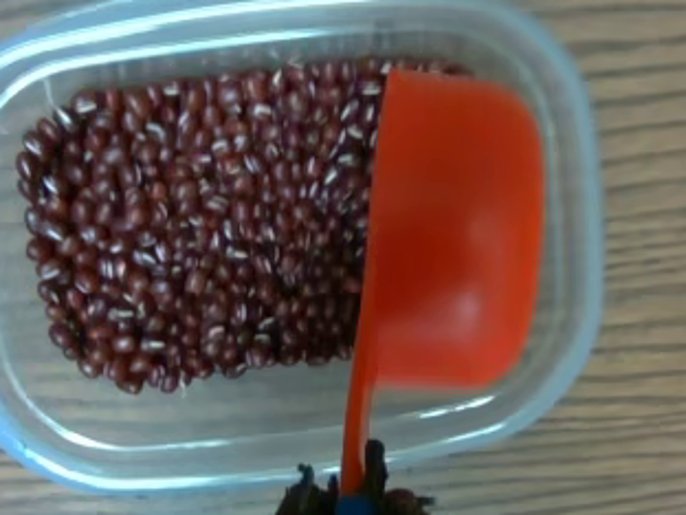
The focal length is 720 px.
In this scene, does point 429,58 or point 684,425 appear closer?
point 429,58

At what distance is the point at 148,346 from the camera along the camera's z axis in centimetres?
21.2

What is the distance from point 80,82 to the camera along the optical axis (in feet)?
0.626

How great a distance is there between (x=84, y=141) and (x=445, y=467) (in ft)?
0.549

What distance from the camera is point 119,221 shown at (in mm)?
203

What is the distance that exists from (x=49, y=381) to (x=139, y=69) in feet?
0.387

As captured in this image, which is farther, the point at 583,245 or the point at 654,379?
the point at 654,379

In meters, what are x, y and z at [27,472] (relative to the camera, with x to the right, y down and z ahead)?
(-0.111, 0.076, 0.255)

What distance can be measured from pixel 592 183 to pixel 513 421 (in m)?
0.063

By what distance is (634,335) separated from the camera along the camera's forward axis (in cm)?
25.7

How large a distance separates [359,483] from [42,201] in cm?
14.3

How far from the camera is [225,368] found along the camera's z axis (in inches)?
8.77

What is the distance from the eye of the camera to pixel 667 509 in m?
0.271

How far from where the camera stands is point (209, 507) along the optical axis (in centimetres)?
26.0

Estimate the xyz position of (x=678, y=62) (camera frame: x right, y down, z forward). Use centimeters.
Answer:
(11.5, -6.7, 24.0)

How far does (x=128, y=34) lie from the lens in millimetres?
164

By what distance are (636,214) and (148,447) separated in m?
0.192

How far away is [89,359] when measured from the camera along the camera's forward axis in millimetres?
207

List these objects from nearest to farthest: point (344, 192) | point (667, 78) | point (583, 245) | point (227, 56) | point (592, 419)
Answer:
point (583, 245) < point (227, 56) < point (344, 192) < point (667, 78) < point (592, 419)

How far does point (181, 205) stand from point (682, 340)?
0.607 feet

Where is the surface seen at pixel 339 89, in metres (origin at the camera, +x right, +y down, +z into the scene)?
(-0.001, -0.048, 0.203)

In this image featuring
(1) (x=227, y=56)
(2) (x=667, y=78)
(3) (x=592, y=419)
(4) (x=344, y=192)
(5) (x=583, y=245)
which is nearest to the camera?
(5) (x=583, y=245)

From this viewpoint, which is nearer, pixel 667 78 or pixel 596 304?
pixel 596 304
